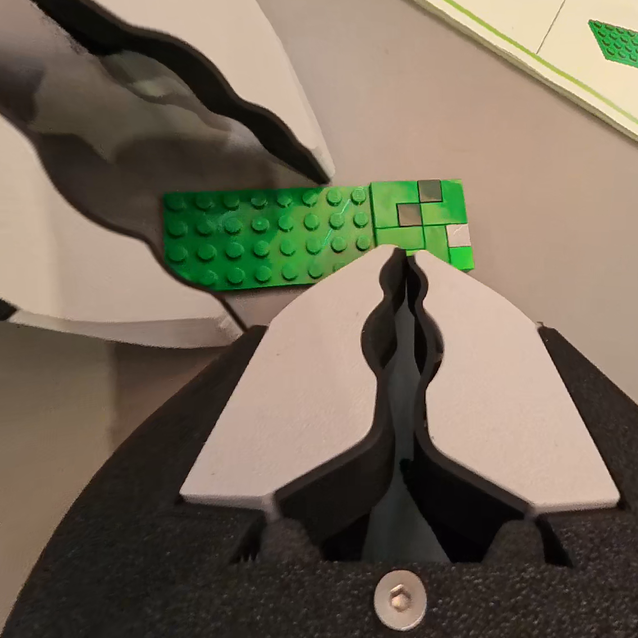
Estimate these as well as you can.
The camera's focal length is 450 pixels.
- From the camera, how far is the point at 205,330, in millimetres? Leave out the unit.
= 127
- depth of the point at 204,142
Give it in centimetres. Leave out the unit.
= 15.5
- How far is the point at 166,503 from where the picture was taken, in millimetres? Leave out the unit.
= 70
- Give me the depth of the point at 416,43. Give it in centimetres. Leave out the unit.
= 15.9
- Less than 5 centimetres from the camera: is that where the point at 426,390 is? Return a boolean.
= False
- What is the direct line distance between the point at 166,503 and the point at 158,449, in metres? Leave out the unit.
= 0.010
